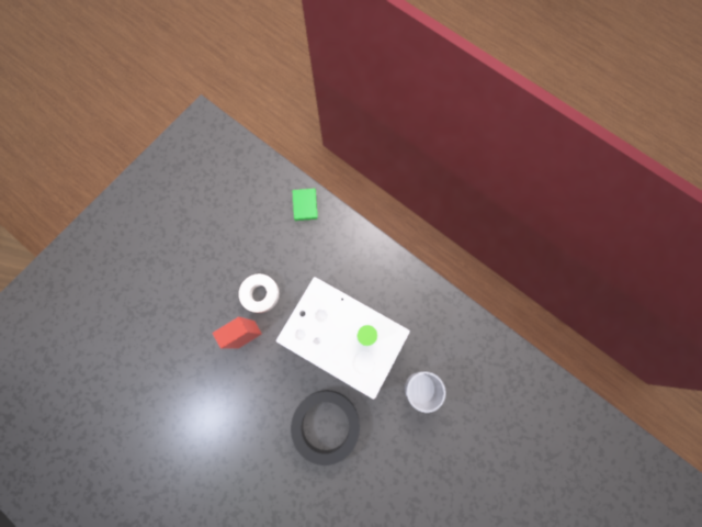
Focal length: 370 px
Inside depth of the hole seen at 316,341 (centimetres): 0.8
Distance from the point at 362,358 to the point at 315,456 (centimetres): 17.2
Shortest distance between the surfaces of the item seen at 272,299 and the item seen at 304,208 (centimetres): 11.5
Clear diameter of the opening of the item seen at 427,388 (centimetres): 5.4
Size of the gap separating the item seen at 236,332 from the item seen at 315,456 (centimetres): 13.0
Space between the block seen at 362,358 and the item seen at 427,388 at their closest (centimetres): 3.8
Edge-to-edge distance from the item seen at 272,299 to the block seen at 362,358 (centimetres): 4.9
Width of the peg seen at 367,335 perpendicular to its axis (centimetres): 3.1
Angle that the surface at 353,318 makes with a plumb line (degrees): 90
